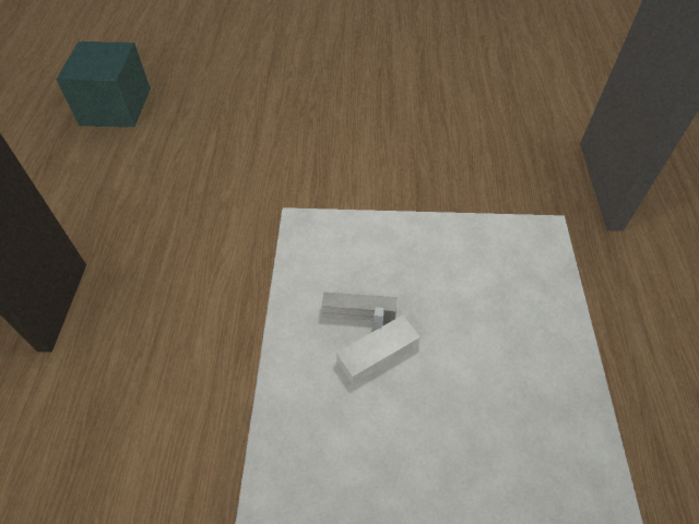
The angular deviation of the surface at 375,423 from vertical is 90 deg.
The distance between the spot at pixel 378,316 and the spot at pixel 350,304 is 71 millimeters.
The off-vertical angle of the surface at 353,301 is 89 deg.
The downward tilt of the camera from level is 54 deg.
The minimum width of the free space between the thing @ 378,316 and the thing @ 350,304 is 7 millimeters.
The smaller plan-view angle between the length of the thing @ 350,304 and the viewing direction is 85 deg.
